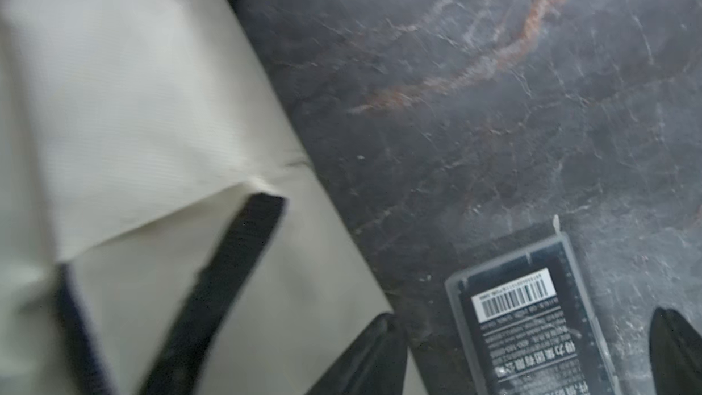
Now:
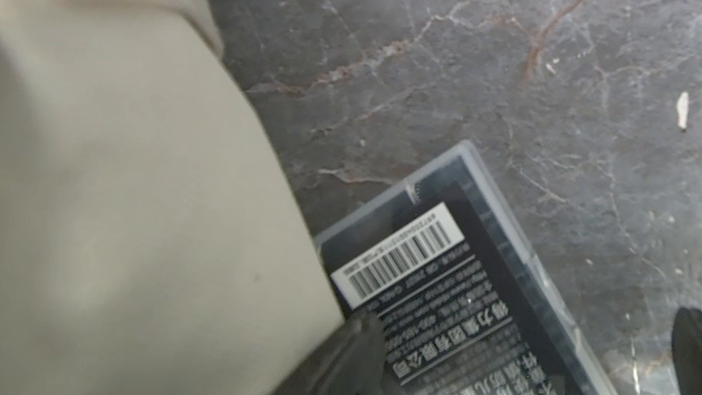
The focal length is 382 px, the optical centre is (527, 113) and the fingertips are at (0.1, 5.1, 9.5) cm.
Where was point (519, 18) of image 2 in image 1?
[456, 184]
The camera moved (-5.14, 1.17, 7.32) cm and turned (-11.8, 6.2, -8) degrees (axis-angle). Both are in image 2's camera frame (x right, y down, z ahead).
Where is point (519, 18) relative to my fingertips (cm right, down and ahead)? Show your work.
Match in image 1: (456, 184)
Lens distortion: small
With the camera's turn undone = (456, 184) rotated by (11.8, -6.2, 8) degrees = (410, 92)
Disparity in x = 410 - 519 = -109 px
Pixels from centre = 410 - 527 = -117 px
Depth = (focal length * move right - pixels from centre * move ahead) / disparity = (382 * (-5.14) - (-117) * 7.32) / (-109) = (-1963.48 - (-856.44)) / (-109) = -1107.04 / (-109) = 10.2 cm
Right of the camera: about -0.2 cm
Down from the camera: about -2.3 cm
Offset = (right, down, depth) - fingertips = (-0.2, -2.3, 10.2) - (0.1, 5.1, 9.5) = (-0.3, -7.4, 0.7) cm
Between the fingers? no
